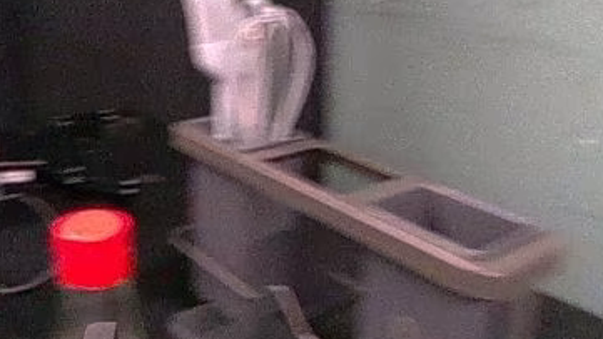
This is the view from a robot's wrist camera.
the red cap near (91, 237) - width ... 3.3 centimeters.
depth of the red cap near (91, 237) ... 25.6 centimeters.
